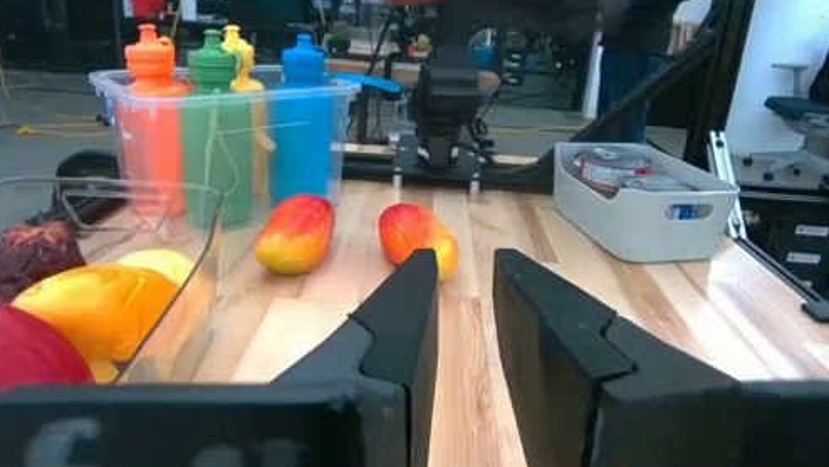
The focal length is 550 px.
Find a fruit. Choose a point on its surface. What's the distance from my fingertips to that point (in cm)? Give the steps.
Where the fingertips would meet: pixel (471, 273), depth ≈ 11.0 cm
Fruit: pixel (296, 234), depth ≈ 48.7 cm
Forward = object depth − fingertip depth = 48.7 − 11.0 = 37.7 cm
Right of the fingertips ≈ -12.2 cm
Down from the fingertips ≈ 3.1 cm
Distance = √(forward² + right² + down²) = √(37.7² + (-12.2)² + 3.1²) = 39.7 cm
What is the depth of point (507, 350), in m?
0.093
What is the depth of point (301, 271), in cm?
49.2
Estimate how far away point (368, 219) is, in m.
0.647
